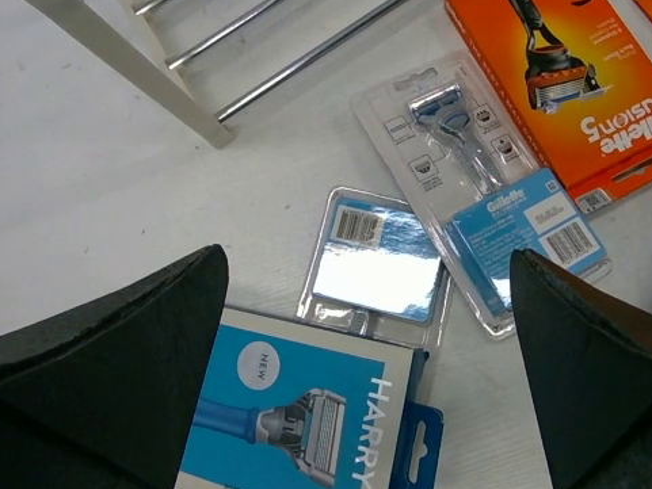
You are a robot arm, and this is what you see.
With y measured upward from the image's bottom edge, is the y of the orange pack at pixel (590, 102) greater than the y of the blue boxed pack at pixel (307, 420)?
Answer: yes
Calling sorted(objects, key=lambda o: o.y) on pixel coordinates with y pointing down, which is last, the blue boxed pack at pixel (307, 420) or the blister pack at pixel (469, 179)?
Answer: the blue boxed pack
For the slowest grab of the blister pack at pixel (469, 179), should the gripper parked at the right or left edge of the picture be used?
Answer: left
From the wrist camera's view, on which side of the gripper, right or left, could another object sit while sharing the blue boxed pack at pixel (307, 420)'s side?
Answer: left
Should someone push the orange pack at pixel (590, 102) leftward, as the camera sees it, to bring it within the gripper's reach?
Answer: yes
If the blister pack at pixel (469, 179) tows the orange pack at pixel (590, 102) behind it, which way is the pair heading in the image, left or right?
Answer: left
